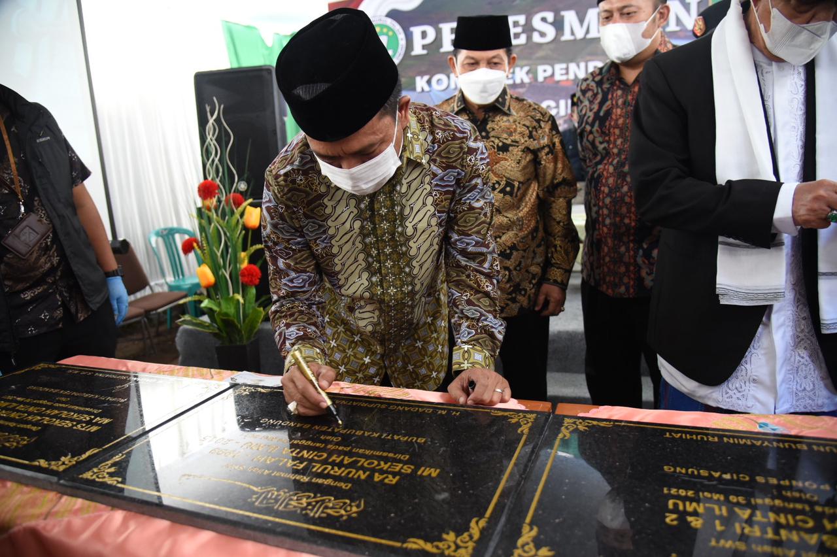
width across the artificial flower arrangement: 0.27 metres
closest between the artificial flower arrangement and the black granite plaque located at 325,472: the black granite plaque
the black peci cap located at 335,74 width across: 0.19 metres
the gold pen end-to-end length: 0.16 metres
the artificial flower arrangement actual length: 0.83 metres
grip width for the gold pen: 0.01 metres
